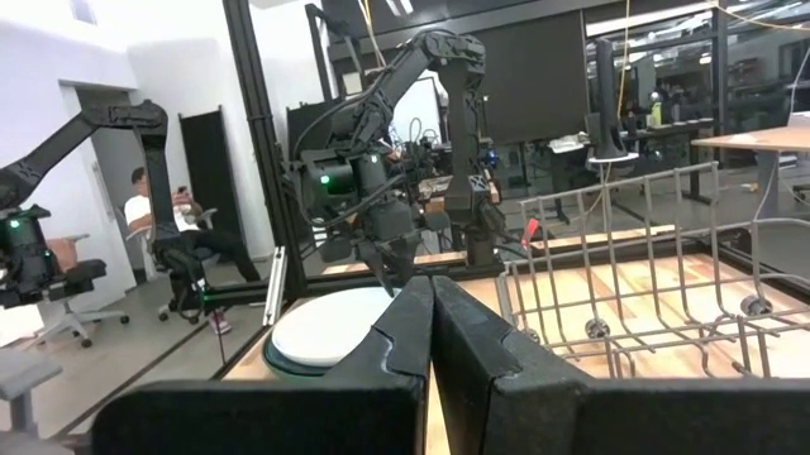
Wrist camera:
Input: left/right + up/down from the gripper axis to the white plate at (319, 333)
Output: 0.115 meters left, 0.250 meters down
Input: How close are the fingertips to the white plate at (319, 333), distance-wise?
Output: 0.435 meters
